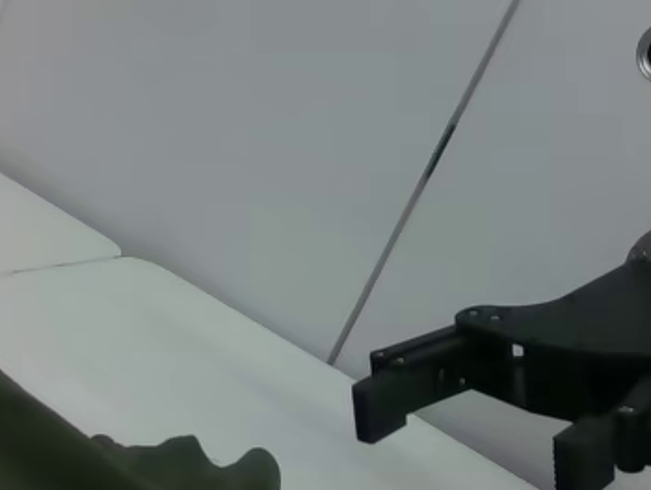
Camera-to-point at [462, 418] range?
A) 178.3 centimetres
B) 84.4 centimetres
B)
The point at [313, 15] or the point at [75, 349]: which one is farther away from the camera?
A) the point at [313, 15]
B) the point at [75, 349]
A)
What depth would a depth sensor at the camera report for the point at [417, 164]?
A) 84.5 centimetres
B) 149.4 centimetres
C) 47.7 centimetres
A)
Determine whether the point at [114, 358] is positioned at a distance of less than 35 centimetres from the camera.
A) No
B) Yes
A)
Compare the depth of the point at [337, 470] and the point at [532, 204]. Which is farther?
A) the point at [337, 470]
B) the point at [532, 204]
B)
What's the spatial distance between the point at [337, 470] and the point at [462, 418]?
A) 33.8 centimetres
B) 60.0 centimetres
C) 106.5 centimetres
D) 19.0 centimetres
D)
